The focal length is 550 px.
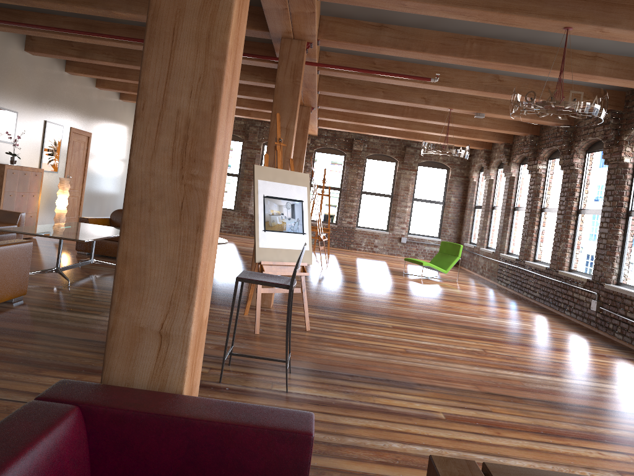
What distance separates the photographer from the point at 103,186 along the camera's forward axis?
13.3 m

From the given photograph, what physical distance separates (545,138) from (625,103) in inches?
103

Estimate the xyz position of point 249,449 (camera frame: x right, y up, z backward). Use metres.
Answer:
(-0.20, -0.72, -1.66)

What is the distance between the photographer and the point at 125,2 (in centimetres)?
623

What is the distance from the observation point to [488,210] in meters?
13.5

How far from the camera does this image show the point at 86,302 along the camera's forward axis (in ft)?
17.8

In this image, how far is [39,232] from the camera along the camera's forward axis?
5934 mm

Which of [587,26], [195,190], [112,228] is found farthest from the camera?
[112,228]

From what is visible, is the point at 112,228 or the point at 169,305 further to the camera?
the point at 112,228

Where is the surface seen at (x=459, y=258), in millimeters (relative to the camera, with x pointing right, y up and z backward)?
(2963, -948, -11436)

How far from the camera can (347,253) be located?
14656 millimetres

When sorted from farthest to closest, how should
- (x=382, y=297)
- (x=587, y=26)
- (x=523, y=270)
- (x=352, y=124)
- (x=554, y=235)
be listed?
(x=352, y=124) → (x=523, y=270) → (x=554, y=235) → (x=382, y=297) → (x=587, y=26)

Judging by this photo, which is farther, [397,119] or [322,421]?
[397,119]

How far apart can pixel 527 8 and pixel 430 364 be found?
3.22 m

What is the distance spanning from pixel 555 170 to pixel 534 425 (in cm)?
753

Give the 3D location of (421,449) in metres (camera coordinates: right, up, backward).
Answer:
(0.58, -1.32, -3.07)

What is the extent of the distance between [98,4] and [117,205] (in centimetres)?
893

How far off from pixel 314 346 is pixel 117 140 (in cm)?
1063

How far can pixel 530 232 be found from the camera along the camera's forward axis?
10.6 metres

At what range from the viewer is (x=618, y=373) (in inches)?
214

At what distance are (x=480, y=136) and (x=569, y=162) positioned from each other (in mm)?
3100

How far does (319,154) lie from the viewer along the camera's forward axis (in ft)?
51.4

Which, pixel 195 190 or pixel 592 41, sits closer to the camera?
pixel 195 190
